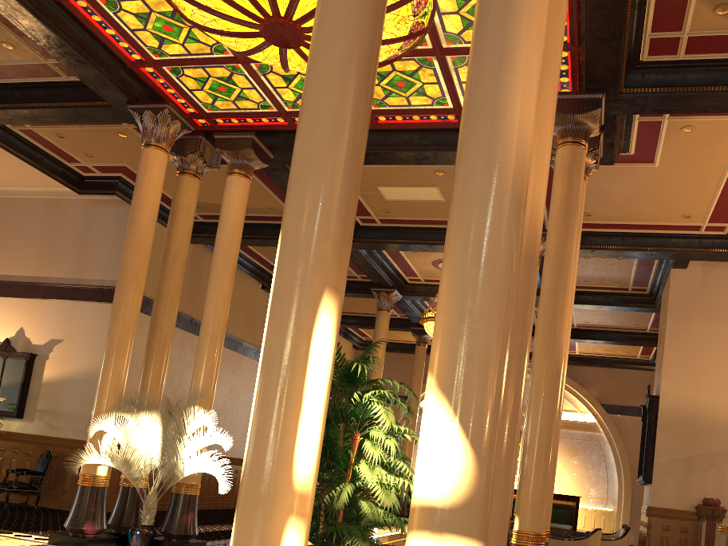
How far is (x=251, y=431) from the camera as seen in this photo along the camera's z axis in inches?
124

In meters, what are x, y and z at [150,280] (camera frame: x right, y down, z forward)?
(-4.34, 0.19, 14.75)

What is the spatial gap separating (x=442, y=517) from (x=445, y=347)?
0.73 meters

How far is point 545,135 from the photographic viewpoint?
409cm

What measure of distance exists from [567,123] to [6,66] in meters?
7.57

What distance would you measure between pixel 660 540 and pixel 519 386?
10.0 m

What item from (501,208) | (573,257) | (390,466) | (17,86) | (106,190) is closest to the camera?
(501,208)

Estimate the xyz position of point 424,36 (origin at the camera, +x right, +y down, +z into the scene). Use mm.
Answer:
(639, -2518, 8035)

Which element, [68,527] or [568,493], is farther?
[568,493]

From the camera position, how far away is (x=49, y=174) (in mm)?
13363

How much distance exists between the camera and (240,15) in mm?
7506

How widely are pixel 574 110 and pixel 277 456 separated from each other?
6.39 metres

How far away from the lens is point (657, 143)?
31.4 feet

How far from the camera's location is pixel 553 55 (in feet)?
13.9

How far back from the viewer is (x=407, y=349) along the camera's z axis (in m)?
25.2

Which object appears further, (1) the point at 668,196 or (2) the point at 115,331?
(1) the point at 668,196

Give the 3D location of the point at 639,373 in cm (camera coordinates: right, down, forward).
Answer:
(958, 339, 2312)

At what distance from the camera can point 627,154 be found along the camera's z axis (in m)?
9.90

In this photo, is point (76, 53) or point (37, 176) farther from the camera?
point (37, 176)

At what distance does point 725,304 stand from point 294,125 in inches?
332

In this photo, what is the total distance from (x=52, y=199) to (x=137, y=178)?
616cm

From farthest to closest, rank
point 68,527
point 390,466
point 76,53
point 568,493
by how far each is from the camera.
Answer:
point 568,493 > point 76,53 > point 68,527 > point 390,466

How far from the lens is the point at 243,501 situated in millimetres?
3036
